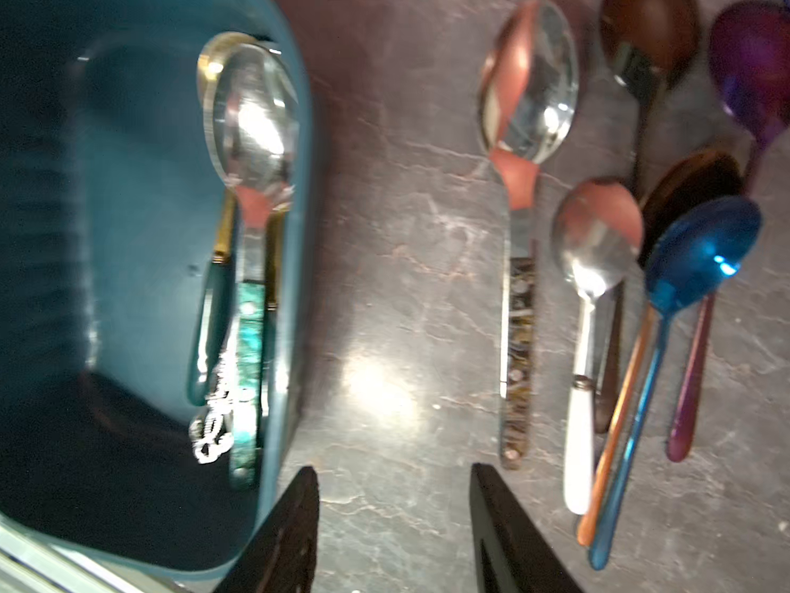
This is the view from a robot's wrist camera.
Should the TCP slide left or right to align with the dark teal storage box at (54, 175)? My answer: left.
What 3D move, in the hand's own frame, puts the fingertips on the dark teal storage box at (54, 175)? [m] In the gripper frame, the offset from the fingertips to the dark teal storage box at (54, 175) is 0.182 m left, 0.052 m up and 0.131 m forward.
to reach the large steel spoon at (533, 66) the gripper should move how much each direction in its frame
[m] Looks like 0.054 m right, 0.097 m up and 0.101 m forward.
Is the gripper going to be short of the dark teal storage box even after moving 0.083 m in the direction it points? yes
